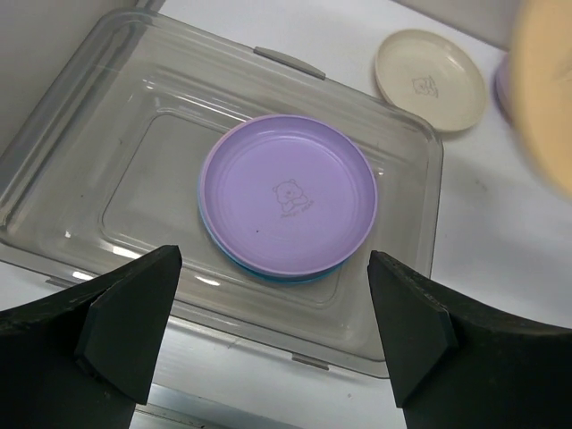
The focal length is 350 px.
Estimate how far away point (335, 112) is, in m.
0.466
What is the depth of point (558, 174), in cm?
24.6
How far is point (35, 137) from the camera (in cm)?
32.3
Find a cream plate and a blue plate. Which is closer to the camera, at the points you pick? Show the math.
Cream plate: at (431, 79), depth ≈ 57.9 cm
Blue plate: at (268, 273), depth ≈ 36.6 cm
Compare the depths: 36.6 < 57.9
Closer: blue plate
